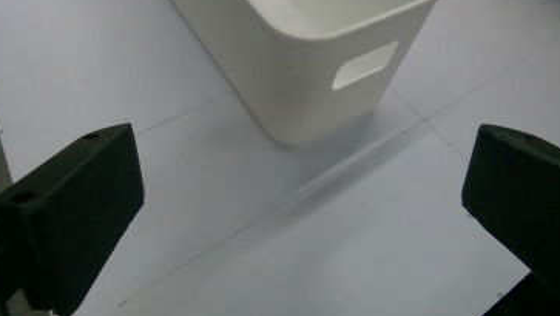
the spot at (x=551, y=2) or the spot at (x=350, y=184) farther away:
spot at (x=551, y=2)
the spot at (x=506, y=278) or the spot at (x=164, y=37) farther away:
spot at (x=164, y=37)
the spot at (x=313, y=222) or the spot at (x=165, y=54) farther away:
spot at (x=165, y=54)
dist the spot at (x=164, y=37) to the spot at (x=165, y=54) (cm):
2.0
